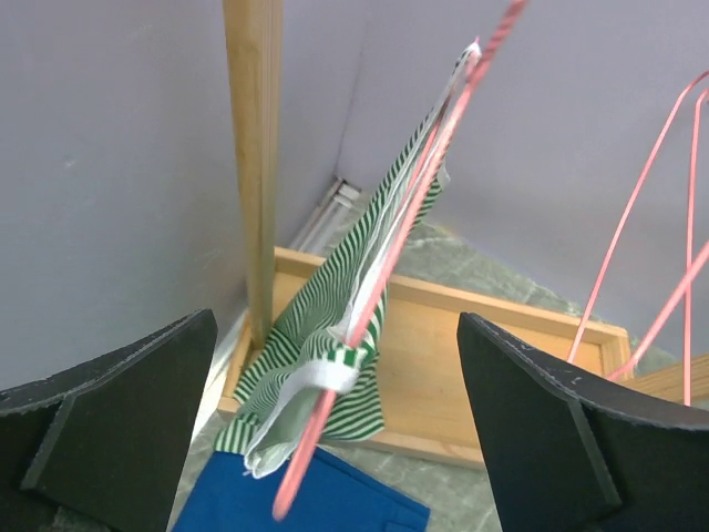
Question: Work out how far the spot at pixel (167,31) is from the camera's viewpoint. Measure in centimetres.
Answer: approximately 24.1 centimetres

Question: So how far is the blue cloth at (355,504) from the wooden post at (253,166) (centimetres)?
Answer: approximately 42.6 centimetres

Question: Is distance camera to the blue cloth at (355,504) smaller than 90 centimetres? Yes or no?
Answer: yes

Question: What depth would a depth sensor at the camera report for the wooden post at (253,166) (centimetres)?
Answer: approximately 27.8 centimetres

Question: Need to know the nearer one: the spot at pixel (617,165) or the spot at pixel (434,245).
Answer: the spot at pixel (617,165)

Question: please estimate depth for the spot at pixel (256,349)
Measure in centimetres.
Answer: approximately 59.6 centimetres

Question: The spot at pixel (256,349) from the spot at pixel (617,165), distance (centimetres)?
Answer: approximately 52.9 centimetres

